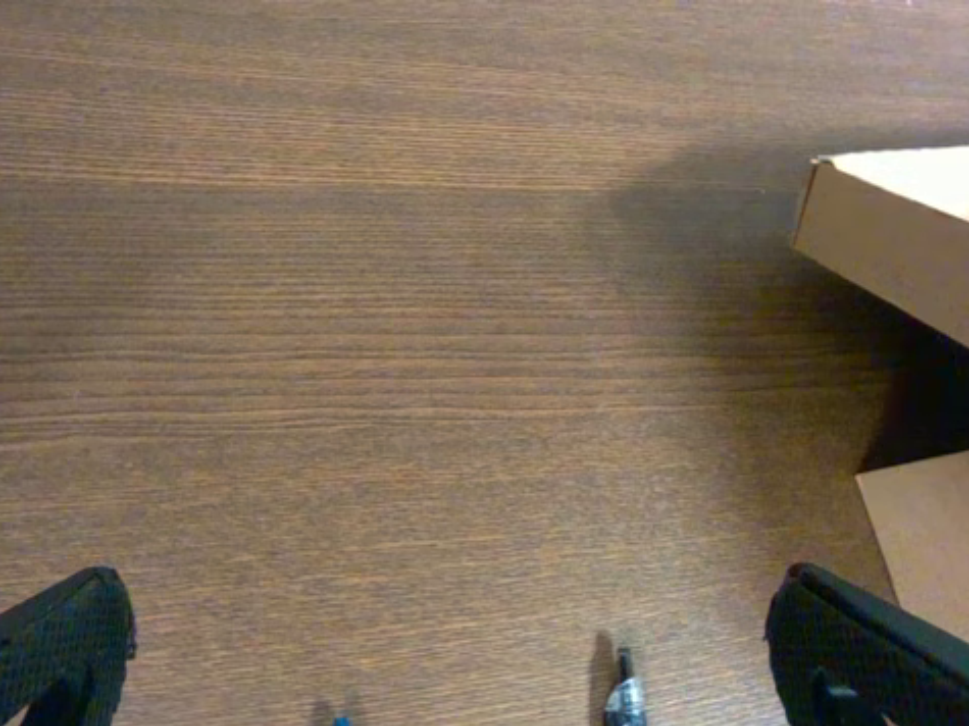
gripper pushed 8 centimeters where it points... still short of the box at (963, 231)? Yes or no?
Yes.

What is the lateral distance, with direction, from the gripper tips to the box at (963, 231)? Use centimetres.
Right by 16.7 centimeters.

Estimate the vertical offset, in the gripper frame, from the end-effector axis to the box at (963, 231). Use centimetres.
Up by 1.8 centimeters.

